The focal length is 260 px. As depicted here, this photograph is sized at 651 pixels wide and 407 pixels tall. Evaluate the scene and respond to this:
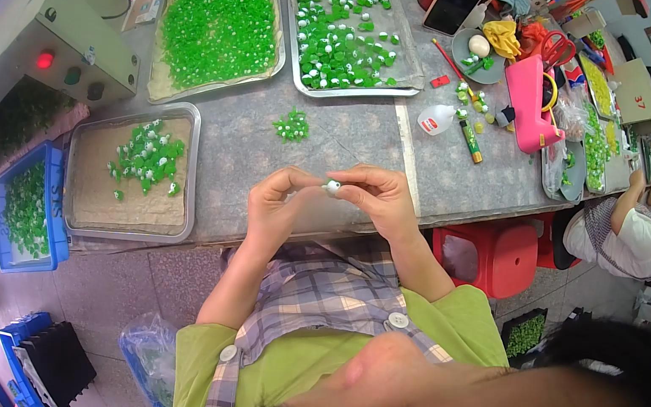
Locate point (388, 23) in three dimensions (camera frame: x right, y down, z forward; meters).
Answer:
(0.116, -0.340, 0.393)

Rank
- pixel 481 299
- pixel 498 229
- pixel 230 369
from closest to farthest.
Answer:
pixel 230 369
pixel 481 299
pixel 498 229

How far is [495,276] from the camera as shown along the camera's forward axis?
2.438 feet

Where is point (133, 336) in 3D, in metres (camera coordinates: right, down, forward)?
(-0.876, 0.582, 0.821)

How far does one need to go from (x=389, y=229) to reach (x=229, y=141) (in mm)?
257

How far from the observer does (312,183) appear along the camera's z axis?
270 mm

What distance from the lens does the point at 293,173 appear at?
0.263 m

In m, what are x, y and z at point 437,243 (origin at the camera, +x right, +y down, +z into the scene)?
(0.474, 0.164, 1.019)

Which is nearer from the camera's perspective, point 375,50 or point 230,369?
point 230,369

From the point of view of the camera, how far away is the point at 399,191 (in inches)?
10.59

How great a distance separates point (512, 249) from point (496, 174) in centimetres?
51.4

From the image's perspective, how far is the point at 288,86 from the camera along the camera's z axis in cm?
37.3

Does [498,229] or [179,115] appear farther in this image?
[498,229]

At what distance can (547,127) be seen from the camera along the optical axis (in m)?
0.366

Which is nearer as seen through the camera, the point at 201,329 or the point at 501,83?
the point at 201,329

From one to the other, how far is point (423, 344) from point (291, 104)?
36.2 centimetres

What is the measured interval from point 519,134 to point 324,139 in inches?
16.00

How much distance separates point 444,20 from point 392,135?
33.4cm

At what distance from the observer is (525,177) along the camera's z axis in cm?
42.9

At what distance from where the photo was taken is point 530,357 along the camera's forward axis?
1.138 meters

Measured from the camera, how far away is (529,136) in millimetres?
393

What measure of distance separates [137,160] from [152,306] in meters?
1.019

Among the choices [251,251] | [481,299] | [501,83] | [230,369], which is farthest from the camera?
[501,83]
